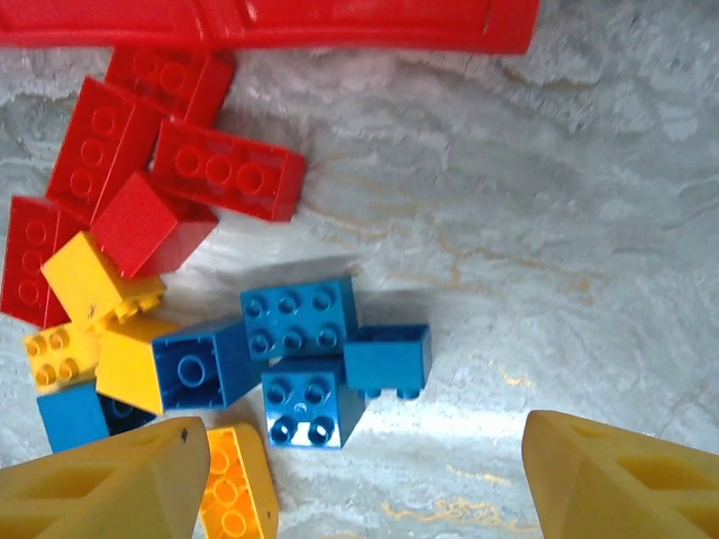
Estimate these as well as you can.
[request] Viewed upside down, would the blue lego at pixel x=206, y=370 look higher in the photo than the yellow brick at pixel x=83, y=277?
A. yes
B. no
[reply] A.
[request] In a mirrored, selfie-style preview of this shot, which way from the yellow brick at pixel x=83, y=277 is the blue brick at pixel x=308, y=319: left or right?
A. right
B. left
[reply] B.
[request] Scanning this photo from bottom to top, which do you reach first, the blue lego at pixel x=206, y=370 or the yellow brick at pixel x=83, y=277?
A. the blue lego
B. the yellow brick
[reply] A.
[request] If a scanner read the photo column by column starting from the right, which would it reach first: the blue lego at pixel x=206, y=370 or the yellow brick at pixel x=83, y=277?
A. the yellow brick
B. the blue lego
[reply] B.
